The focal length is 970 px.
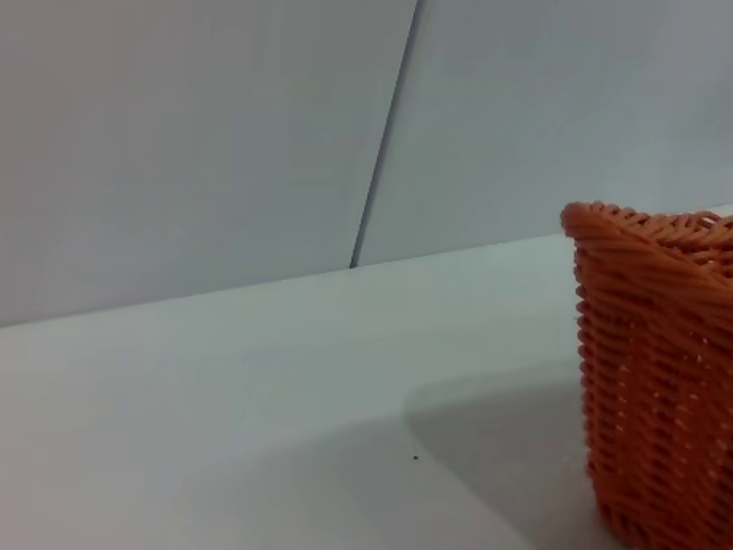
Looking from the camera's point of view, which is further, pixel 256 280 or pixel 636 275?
pixel 256 280

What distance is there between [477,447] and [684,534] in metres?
0.079

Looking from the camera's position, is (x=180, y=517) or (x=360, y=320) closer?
(x=180, y=517)

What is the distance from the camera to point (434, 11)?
399 mm

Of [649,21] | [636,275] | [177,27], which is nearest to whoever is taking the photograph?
[636,275]

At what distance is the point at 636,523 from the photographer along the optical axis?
0.298 meters

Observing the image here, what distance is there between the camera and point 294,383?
34.9 centimetres

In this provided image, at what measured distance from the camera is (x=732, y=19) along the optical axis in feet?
1.891

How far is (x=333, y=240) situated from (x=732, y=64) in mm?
317

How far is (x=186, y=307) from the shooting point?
0.379 meters

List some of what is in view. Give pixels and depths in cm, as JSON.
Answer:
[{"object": "basket", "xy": [714, 398], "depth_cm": 25.6}]

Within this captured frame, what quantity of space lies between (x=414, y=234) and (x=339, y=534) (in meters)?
0.211

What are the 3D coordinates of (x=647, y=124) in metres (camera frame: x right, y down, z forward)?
(0.161, -0.086, 0.564)

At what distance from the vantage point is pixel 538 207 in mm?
526

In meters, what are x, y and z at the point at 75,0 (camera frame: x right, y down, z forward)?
(-0.089, -0.084, 0.292)

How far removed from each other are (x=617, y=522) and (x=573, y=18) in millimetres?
257

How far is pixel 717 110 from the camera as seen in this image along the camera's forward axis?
2.039 ft

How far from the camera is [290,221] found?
1.318 feet
